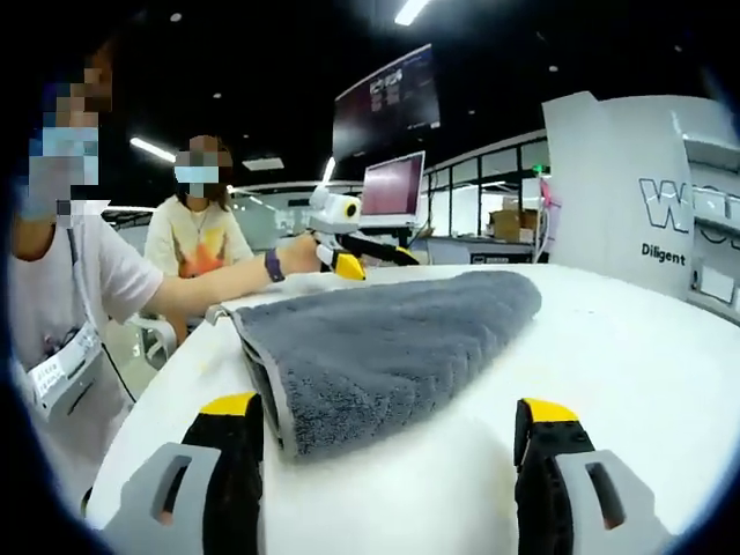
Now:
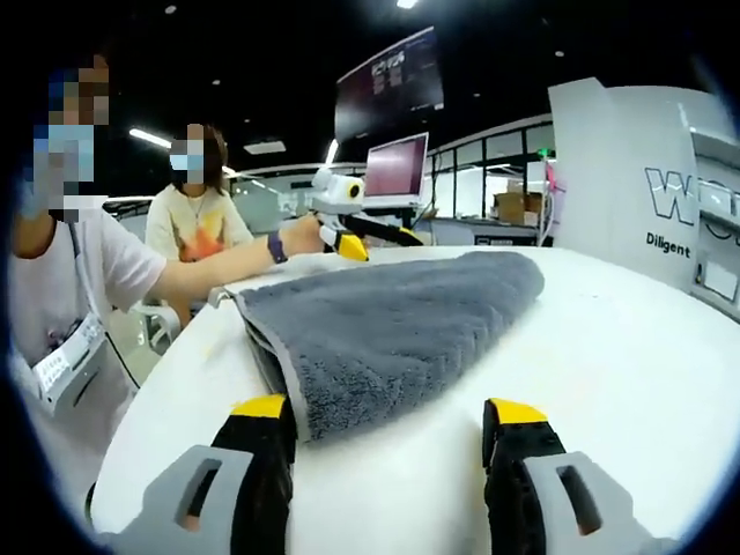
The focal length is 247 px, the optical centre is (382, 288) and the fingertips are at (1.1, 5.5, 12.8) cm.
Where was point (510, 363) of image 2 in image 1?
[504, 383]
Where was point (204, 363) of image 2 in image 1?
[199, 378]
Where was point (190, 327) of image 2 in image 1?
[186, 343]
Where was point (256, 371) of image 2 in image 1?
[250, 388]
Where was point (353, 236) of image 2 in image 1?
[349, 255]
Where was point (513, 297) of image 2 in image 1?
[509, 317]
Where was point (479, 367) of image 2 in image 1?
[471, 388]
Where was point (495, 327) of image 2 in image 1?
[489, 348]
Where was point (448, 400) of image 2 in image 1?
[439, 420]
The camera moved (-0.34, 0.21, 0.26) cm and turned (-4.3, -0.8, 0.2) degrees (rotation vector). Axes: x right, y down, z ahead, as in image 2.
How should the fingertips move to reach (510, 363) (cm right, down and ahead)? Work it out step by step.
In image 1: (504, 383)
Lens distortion: too large to triangulate
Estimated depth ≈ 17.6 cm
Right of the camera ≈ 10.4 cm
Down from the camera ≈ 6.1 cm
From the fingertips = (right, down, depth) − fingertips = (10.4, 6.1, 17.6) − (1.1, 5.5, 12.8) = (9.3, 0.6, 4.8) cm
Between the fingers? no
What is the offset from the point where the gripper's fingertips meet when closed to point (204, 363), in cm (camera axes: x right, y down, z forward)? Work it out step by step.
In image 1: (199, 378)
Lens distortion: too large to triangulate
Estimated depth ≈ 16.4 cm
Right of the camera ≈ -15.4 cm
Down from the camera ≈ 6.5 cm
From the fingertips = (right, down, depth) − fingertips = (-15.4, 6.5, 16.4) − (1.1, 5.5, 12.8) = (-16.5, 1.0, 3.6) cm
Between the fingers? no
